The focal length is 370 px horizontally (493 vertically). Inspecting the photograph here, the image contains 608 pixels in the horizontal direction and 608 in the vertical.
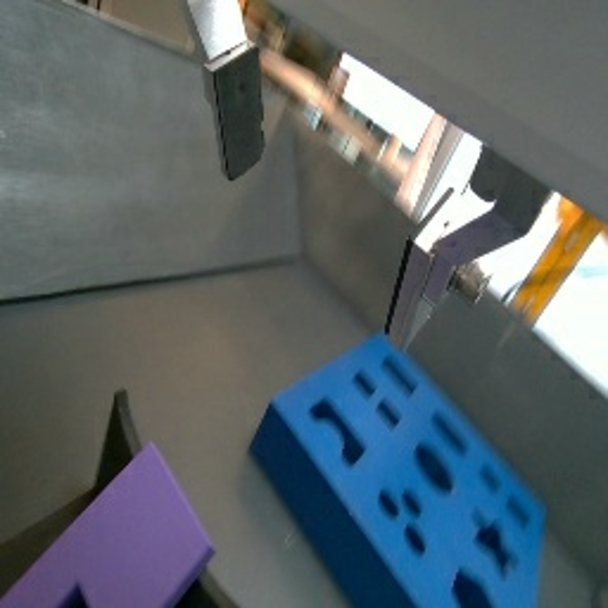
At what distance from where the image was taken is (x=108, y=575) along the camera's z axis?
0.166 m

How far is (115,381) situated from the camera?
0.306 m

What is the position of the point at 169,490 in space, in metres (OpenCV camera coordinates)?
(-0.063, 0.069, 0.181)

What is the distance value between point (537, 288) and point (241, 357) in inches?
16.37

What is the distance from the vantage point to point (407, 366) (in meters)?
0.455

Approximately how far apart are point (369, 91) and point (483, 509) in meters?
1.836

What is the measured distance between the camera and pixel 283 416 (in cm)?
30.0

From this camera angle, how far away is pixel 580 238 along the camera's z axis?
49.0 centimetres

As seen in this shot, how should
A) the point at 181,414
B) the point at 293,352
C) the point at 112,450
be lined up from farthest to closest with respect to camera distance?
the point at 293,352
the point at 181,414
the point at 112,450

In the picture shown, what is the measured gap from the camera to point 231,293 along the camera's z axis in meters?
0.469

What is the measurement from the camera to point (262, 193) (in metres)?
0.563

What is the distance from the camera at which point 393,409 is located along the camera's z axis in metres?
0.383

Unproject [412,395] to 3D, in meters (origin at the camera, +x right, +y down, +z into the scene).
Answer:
(0.130, 0.078, 0.420)

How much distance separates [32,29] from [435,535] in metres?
0.479

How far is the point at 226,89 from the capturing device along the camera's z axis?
140mm

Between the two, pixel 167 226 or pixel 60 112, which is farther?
pixel 167 226

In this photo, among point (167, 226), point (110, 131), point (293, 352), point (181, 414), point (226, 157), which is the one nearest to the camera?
point (226, 157)

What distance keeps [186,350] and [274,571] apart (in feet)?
0.576

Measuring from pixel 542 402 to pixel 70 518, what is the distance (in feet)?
1.685

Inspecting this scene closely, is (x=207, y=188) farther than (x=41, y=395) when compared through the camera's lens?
Yes

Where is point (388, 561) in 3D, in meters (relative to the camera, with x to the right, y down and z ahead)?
(0.064, 0.136, 0.258)

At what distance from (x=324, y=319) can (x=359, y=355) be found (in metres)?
0.127
